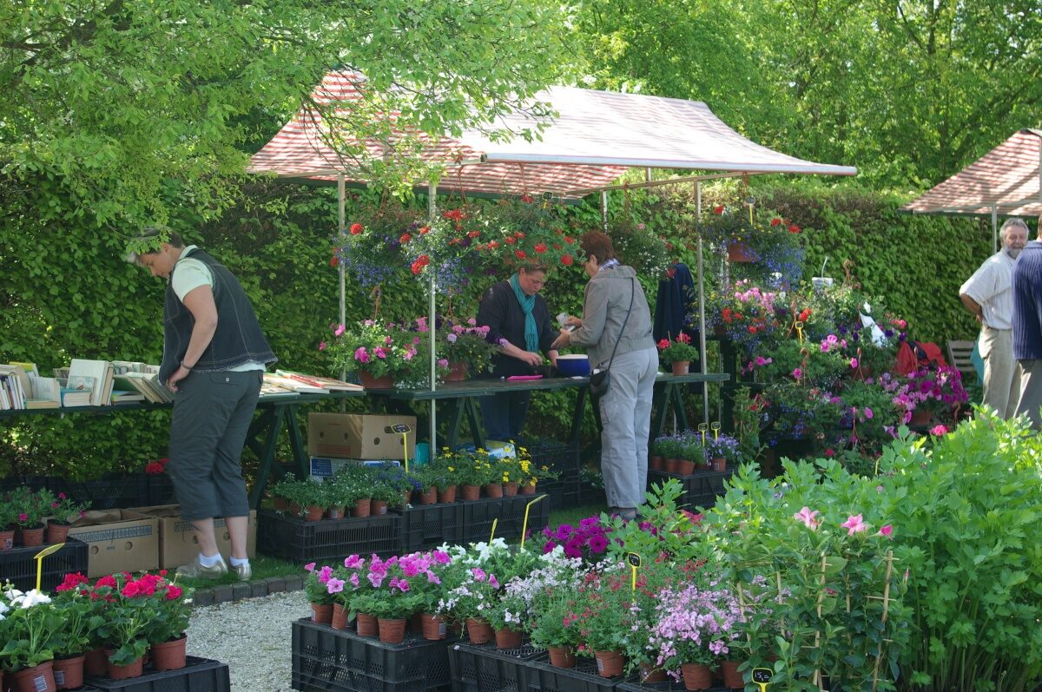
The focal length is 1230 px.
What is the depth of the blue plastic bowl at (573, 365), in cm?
884.4
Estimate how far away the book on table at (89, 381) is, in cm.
645.7
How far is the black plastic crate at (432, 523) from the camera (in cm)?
731.6
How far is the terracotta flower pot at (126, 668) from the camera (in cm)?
398.4
